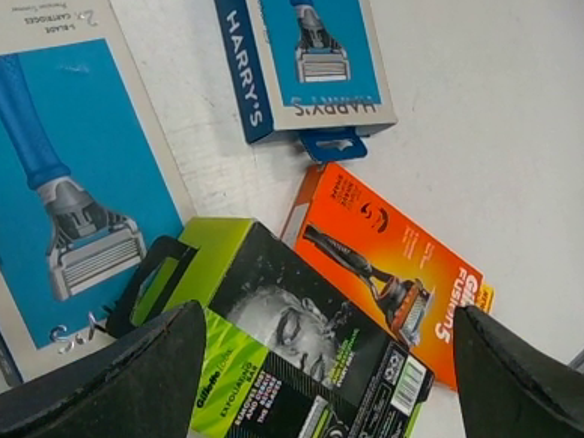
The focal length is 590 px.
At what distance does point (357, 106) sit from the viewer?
415 mm

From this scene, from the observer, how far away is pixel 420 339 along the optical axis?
16.72 inches

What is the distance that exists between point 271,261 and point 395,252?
0.161m

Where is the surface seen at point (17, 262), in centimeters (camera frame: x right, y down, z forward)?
(-12.3, 2.0, 27.8)

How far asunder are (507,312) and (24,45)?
0.434 metres

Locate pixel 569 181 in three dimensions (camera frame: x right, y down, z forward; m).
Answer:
(0.308, -0.042, 0.631)

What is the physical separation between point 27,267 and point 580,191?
57.5 centimetres

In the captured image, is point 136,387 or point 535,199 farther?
point 535,199

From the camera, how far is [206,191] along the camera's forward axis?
1.232 ft

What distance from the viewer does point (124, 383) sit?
0.327 ft

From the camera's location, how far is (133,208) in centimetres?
31.2

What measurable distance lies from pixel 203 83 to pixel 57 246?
0.492 ft

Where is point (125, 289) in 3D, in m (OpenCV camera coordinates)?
(-0.077, 0.033, 0.284)

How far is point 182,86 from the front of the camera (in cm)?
37.8

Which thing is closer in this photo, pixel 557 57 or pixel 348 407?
pixel 348 407

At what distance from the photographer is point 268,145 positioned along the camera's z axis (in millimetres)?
408

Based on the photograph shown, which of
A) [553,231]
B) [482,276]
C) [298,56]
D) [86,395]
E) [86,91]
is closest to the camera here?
[86,395]

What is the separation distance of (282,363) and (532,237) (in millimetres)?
375

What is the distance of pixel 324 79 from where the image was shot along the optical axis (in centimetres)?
40.3

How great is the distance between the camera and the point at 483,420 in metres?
0.110

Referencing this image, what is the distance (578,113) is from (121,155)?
0.557m

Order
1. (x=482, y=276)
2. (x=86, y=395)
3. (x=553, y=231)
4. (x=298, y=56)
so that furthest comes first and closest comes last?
(x=553, y=231) > (x=482, y=276) > (x=298, y=56) > (x=86, y=395)

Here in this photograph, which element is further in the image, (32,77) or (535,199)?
(535,199)
